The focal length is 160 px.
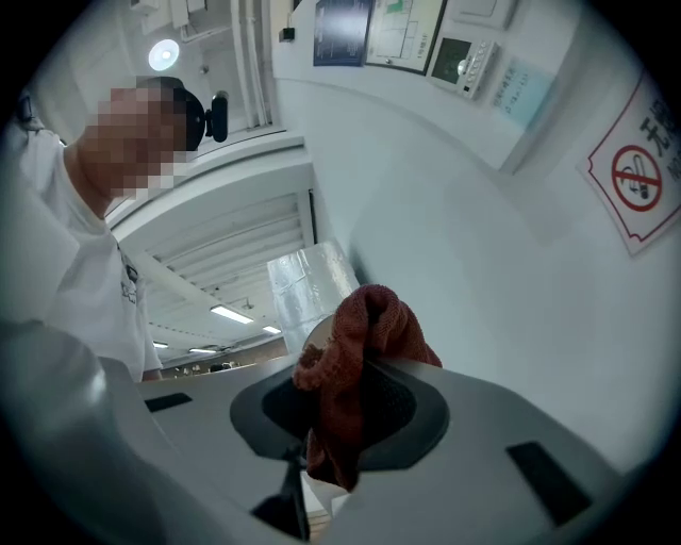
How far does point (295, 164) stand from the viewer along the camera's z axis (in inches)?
38.44

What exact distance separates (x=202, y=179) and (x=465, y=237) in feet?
5.135

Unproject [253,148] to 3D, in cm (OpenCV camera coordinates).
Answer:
(-65.5, -92.7, 94.7)

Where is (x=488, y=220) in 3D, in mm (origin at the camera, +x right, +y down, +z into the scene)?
(233, -81, 196)

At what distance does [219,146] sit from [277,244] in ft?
4.998

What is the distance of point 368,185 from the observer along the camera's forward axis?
0.493 meters

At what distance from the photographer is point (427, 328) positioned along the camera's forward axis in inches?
16.39

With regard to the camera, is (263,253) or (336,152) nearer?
(336,152)

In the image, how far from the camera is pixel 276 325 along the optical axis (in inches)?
183.34

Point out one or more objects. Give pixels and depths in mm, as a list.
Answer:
- cloth [360,350]: 87 mm

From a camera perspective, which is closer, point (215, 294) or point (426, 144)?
point (426, 144)

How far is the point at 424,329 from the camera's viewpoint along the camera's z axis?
43.2 centimetres

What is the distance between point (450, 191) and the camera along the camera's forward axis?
244mm

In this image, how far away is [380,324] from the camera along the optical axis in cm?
9.5

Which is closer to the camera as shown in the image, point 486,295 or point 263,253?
point 486,295

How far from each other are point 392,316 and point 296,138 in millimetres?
1450

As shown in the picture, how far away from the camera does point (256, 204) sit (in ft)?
4.581

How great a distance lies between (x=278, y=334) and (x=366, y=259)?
5.449m
